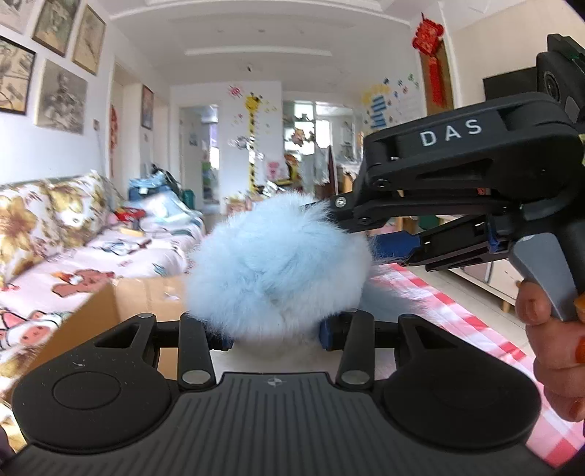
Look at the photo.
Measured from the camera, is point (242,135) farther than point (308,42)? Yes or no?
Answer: Yes
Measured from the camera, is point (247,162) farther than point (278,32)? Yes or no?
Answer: Yes
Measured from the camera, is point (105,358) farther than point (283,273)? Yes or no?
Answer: No
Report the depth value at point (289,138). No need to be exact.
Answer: Approx. 4.0 meters
